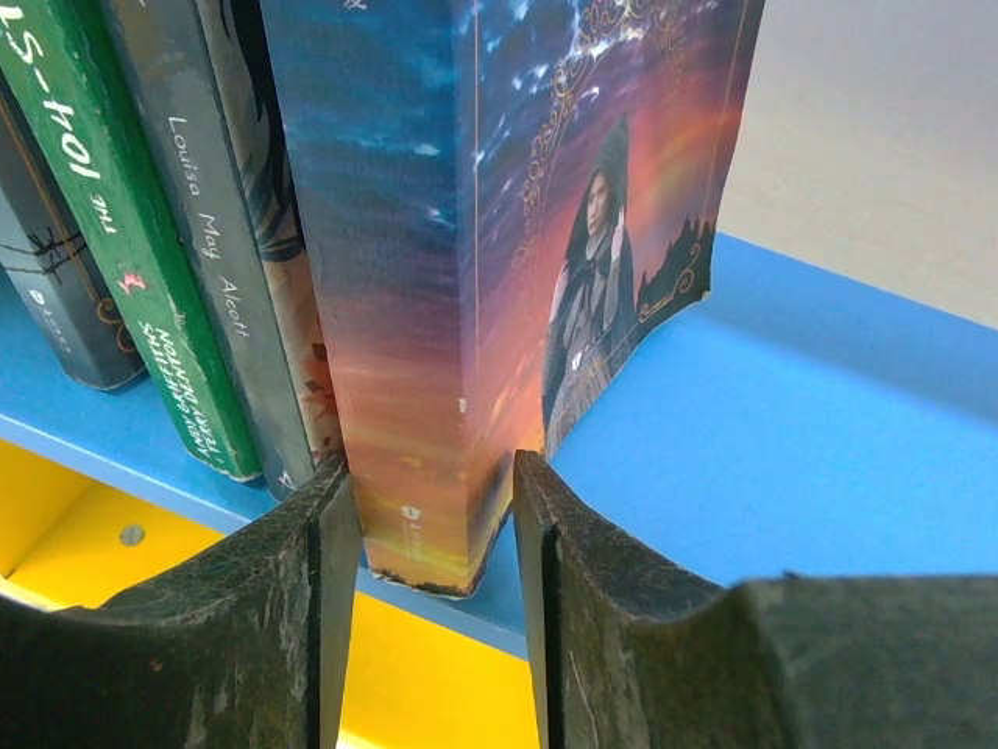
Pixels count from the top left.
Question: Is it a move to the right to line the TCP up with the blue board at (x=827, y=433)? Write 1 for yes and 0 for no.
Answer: 1

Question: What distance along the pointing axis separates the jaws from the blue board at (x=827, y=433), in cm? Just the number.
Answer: 4.3

